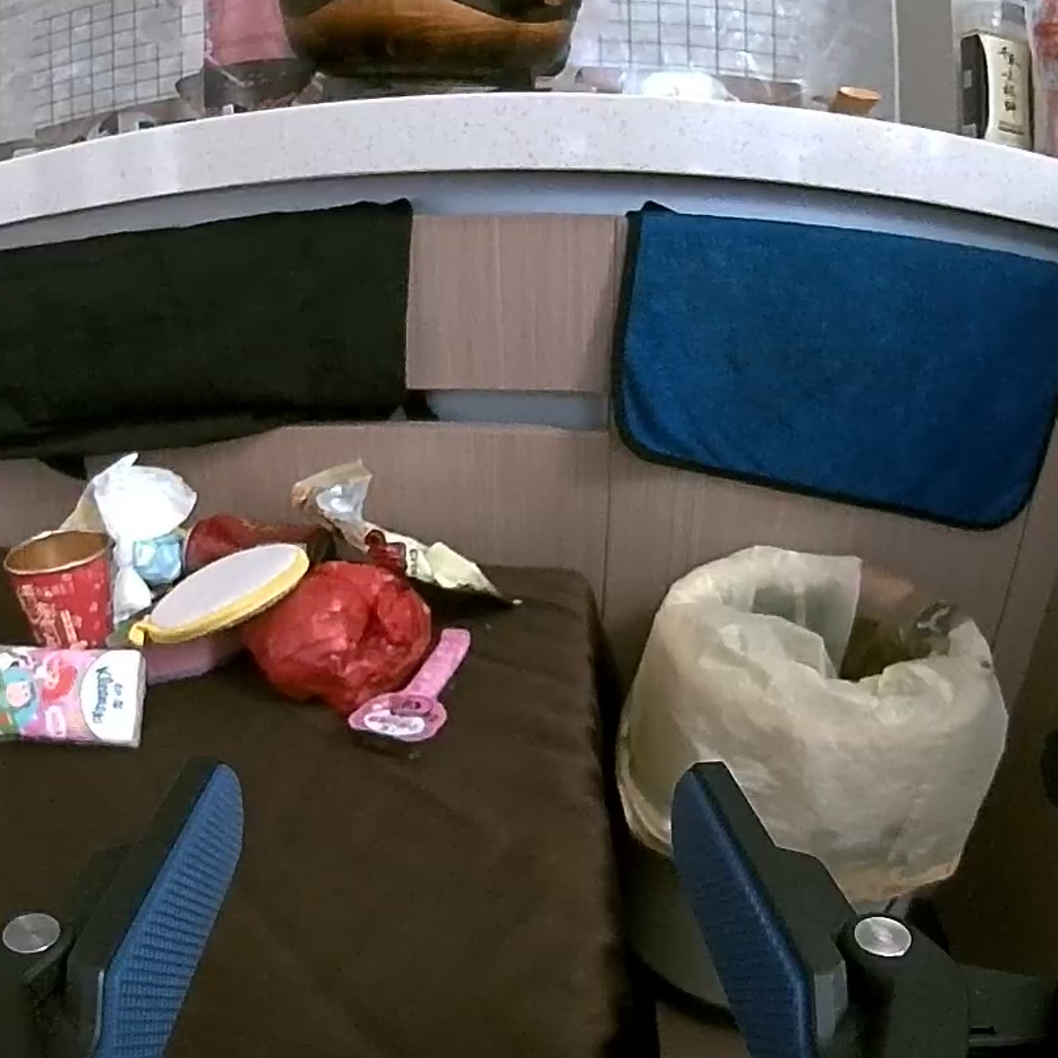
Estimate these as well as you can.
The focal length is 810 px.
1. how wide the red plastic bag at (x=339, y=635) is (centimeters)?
About 9.9 cm.
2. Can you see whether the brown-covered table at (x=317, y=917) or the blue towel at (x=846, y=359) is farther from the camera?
It would be the blue towel.
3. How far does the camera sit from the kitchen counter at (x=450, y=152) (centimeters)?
It's roughly 48.2 cm from the lens.
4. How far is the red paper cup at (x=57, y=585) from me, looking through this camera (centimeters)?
Estimated at 45.3 cm.
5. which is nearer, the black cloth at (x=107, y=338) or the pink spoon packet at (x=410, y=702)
The pink spoon packet is closest.
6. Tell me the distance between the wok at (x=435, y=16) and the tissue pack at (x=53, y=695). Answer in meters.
Somewhere around 0.619 m.
